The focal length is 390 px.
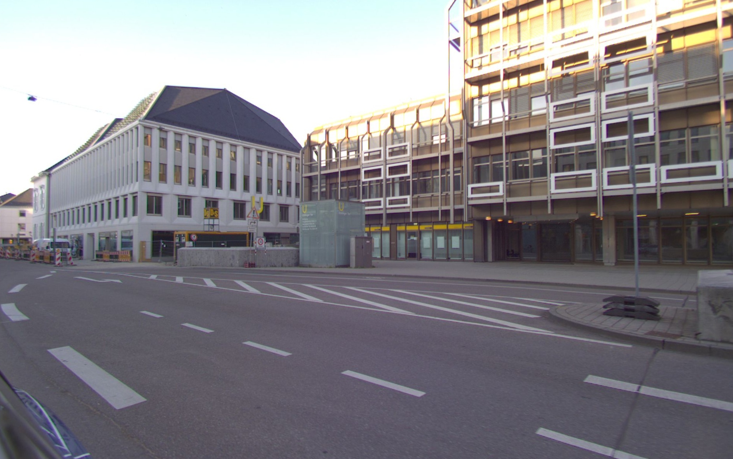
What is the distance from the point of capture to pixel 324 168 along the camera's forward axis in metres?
41.7

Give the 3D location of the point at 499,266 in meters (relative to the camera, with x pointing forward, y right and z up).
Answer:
(25.76, 8.77, -2.36)

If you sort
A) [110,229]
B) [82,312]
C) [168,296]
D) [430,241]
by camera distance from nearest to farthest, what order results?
[82,312] < [168,296] < [430,241] < [110,229]

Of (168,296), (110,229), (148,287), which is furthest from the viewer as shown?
(110,229)

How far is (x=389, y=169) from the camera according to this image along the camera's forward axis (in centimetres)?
3324

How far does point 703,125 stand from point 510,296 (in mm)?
16940

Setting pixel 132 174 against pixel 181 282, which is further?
pixel 132 174

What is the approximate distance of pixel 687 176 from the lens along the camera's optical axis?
1976 centimetres

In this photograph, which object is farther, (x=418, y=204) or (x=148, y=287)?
(x=418, y=204)

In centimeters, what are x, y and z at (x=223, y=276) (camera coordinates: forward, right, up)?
(1730, -640, -207)

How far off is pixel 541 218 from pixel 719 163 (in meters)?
8.75

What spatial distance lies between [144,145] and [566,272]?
37.3 m

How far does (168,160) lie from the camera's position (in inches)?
1519

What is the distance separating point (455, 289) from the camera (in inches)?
497

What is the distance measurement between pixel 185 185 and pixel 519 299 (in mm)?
37954

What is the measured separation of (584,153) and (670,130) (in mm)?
5344

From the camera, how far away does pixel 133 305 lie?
899cm

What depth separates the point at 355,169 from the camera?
34254 millimetres

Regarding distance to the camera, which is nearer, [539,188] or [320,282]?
[320,282]

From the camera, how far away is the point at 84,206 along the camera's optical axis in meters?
48.3

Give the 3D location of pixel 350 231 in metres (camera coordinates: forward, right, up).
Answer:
(24.54, -1.02, -0.12)

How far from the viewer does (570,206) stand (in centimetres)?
2283

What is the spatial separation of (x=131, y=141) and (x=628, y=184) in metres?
41.5
